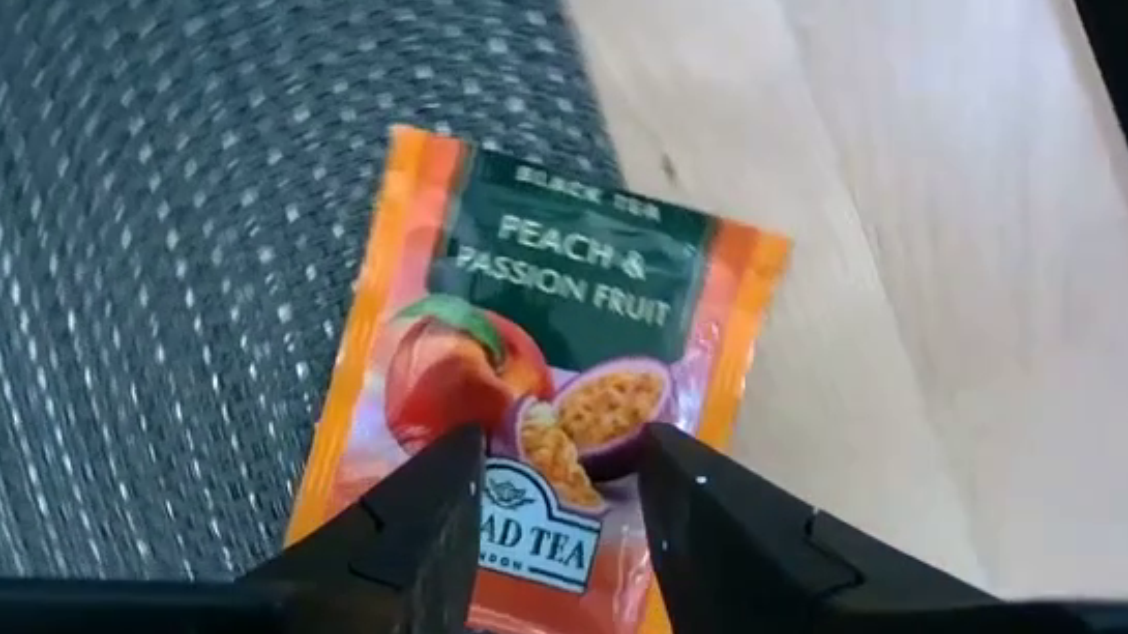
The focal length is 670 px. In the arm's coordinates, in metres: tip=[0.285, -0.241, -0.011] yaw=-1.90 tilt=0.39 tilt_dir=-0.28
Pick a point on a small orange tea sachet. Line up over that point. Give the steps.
Small orange tea sachet: pixel (566, 297)
Where the gripper would land: (547, 456)
Error right in the image ≈ 0.003 m
Error up in the image ≈ 0.025 m
Image right, in the arm's axes = (cos(yaw), sin(yaw)) = (cos(-1.90), sin(-1.90)) = (-0.323, -0.946)
Image up, in the arm's axes = (-sin(yaw), cos(yaw)) = (0.946, -0.323)
Move = error right · image right + error up · image up = 0.003 · (-0.323, -0.946) + 0.025 · (0.946, -0.323) = (0.023, -0.011) m
Target = tip + move = (0.285, -0.241) + (0.023, -0.011) = (0.308, -0.252) m
Distance to move = √(0.023² + (-0.011)²) = 0.025 m
Lined up before the move (within 0.02 m)? 0.025 ≥ 0.02, so no
